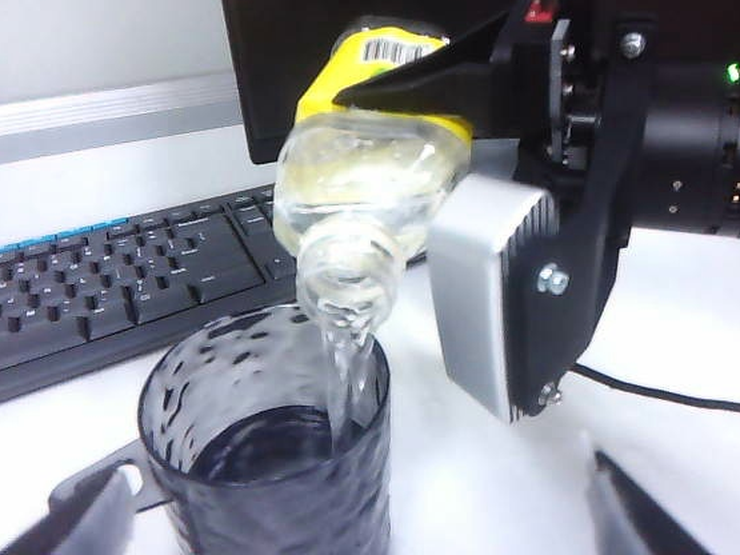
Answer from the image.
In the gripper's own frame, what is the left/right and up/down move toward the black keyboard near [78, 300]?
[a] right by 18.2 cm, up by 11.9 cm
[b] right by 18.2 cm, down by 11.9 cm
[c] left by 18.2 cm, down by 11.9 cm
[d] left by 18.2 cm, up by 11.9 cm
c
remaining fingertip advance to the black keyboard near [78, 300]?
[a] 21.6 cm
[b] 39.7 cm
a
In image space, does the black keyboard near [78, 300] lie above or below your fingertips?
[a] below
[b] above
b
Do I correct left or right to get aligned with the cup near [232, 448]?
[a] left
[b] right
a
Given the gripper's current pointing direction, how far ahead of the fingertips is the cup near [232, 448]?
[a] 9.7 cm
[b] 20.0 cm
a
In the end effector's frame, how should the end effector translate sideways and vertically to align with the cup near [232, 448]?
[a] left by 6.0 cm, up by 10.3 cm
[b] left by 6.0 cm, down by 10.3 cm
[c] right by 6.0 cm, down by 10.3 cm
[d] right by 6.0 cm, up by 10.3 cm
b
